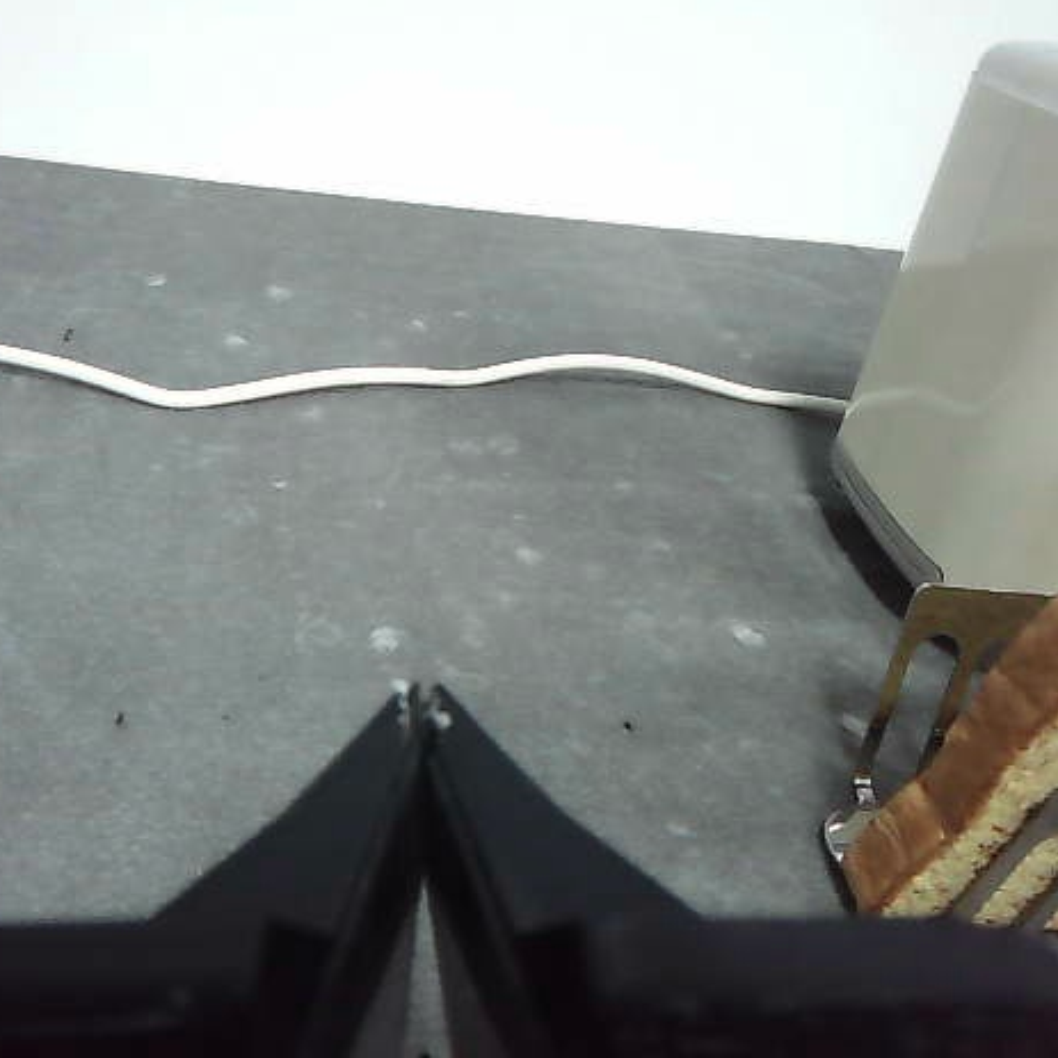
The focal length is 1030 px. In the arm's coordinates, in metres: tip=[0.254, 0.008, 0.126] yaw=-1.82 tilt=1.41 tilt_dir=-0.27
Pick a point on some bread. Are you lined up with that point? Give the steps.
Bread: pixel (1043, 714)
Spot straight below the gripper: below the image
Offset right in the image ≈ 0.123 m
Offset up in the image ≈ 0.051 m
Image right, in the arm's axes = (cos(yaw), sin(yaw)) = (cos(-1.82), sin(-1.82)) = (-0.247, -0.969)
Image up, in the arm's axes = (-sin(yaw), cos(yaw)) = (0.969, -0.247)
Move = offset right × image right + offset up × image up = 0.123 × (-0.247, -0.969) + 0.051 × (0.969, -0.247) = (0.019, -0.132) m
Goal = tip + move = (0.254, 0.008) + (0.019, -0.132) = (0.273, -0.124) m
Length of the move = √(0.019² + (-0.132)²) = 0.133 m
Lined up (within 0.02 m)? 0.133 ≥ 0.02, so no
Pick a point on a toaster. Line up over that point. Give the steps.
Toaster: pixel (1024, 348)
Spot straight below the gripper: below the image
Offset right in the image ≈ 0.184 m
Offset up in the image ≈ 0.194 m
Image right, in the arm's axes = (cos(yaw), sin(yaw)) = (cos(-1.82), sin(-1.82)) = (-0.247, -0.969)
Image up, in the arm's axes = (-sin(yaw), cos(yaw)) = (0.969, -0.247)
Move = offset right × image right + offset up × image up = 0.184 × (-0.247, -0.969) + 0.194 × (0.969, -0.247) = (0.143, -0.226) m
Goal = tip + move = (0.254, 0.008) + (0.143, -0.226) = (0.397, -0.218) m
Length of the move = √(0.143² + (-0.226)²) = 0.267 m
Lined up before the move (within 0.02 m)? 0.267 ≥ 0.02, so no
